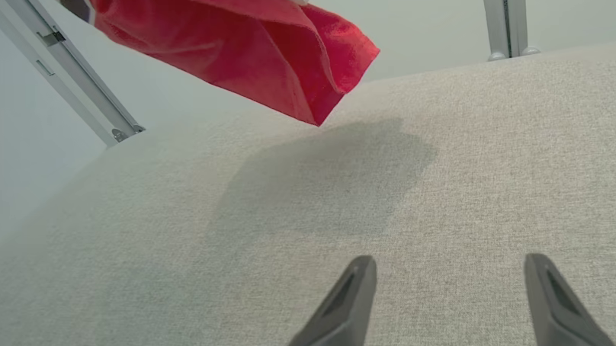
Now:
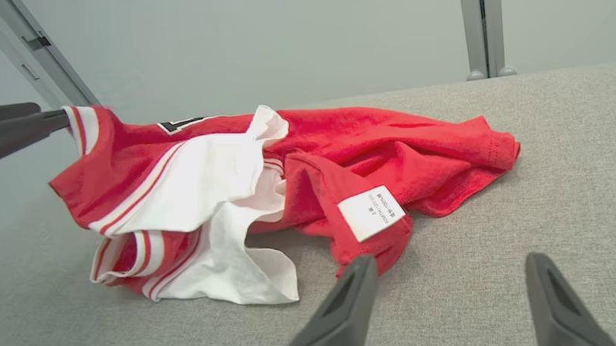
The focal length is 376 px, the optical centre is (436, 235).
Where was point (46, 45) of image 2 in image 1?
[61, 40]
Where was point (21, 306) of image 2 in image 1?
[24, 312]
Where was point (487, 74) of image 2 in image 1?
[509, 54]
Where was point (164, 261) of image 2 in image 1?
moved
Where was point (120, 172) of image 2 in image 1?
moved
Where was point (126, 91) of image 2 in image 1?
[141, 84]
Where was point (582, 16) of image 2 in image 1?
out of view
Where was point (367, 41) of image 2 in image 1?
[382, 24]
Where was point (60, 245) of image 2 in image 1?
[65, 246]
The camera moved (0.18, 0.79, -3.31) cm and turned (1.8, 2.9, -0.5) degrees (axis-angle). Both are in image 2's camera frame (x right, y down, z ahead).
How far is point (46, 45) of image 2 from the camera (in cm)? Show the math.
Match in image 1: (61, 40)
Lens distortion: too large to triangulate
Depth by eye ≈ 85.2 cm
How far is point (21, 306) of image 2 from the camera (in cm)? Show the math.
Match in image 1: (24, 312)
Lens distortion: too large to triangulate
Depth by eye ≈ 31.2 cm
